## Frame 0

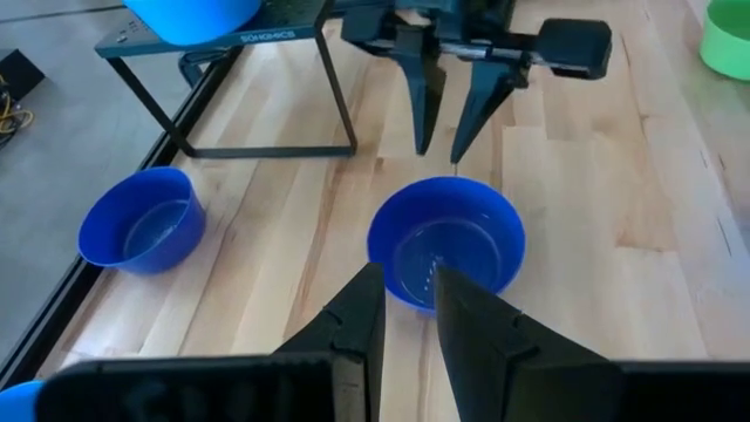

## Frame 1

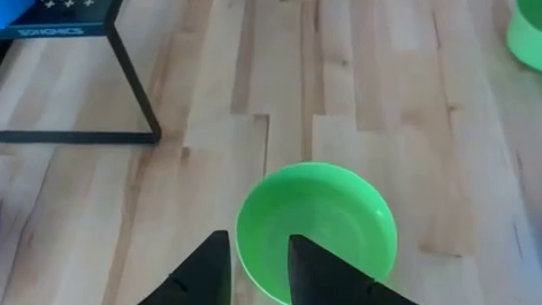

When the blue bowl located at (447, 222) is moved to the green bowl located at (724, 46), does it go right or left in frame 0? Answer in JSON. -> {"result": "right"}
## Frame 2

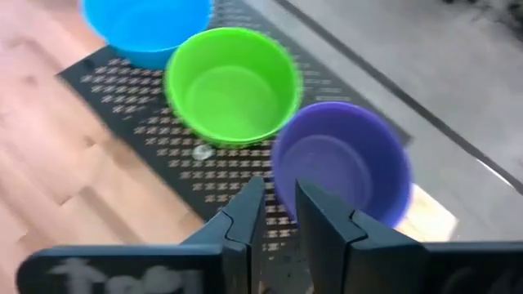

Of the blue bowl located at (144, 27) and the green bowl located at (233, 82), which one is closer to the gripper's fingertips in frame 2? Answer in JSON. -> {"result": "green bowl"}
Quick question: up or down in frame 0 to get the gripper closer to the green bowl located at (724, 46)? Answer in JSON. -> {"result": "up"}
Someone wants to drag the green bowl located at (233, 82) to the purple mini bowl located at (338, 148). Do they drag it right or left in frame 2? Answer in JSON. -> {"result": "right"}
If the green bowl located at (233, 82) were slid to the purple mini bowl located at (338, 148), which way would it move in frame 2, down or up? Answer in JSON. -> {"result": "down"}
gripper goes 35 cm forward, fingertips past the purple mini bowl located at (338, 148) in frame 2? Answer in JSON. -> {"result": true}
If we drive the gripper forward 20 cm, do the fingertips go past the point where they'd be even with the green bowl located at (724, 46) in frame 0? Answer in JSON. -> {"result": false}
